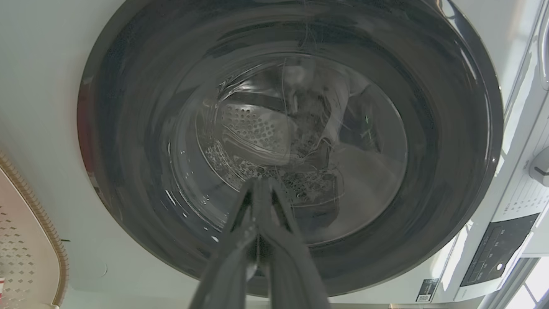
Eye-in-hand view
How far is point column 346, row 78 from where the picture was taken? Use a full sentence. In camera coordinates, point column 346, row 78 has a depth of 33.4 centimetres.
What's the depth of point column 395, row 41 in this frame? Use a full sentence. From the lens, point column 395, row 41 is about 29.0 centimetres away.
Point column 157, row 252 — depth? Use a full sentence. The estimated depth of point column 157, row 252 from the camera is 44.5 centimetres.
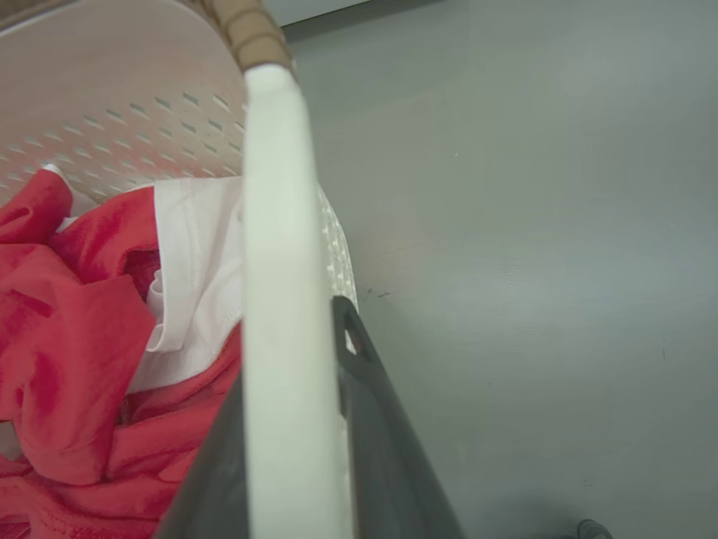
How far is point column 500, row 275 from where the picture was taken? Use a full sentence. In camera coordinates, point column 500, row 275 has a depth of 33.1 centimetres.
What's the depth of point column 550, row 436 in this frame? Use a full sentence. From the lens, point column 550, row 436 is about 29.3 centimetres away.
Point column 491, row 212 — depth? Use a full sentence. The estimated depth of point column 491, row 212 from the camera is 35.5 centimetres.
